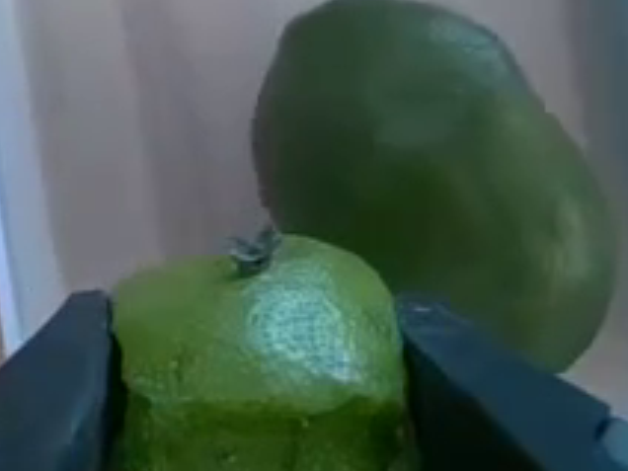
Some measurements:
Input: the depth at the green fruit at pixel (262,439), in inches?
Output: around 3.4in
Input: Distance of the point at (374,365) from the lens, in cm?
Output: around 9.3cm
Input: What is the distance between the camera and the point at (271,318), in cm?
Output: around 9.2cm
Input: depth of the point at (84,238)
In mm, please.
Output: around 177mm
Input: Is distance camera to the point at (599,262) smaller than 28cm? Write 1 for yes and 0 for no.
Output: 1
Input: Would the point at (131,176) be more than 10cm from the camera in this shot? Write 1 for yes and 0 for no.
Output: 1
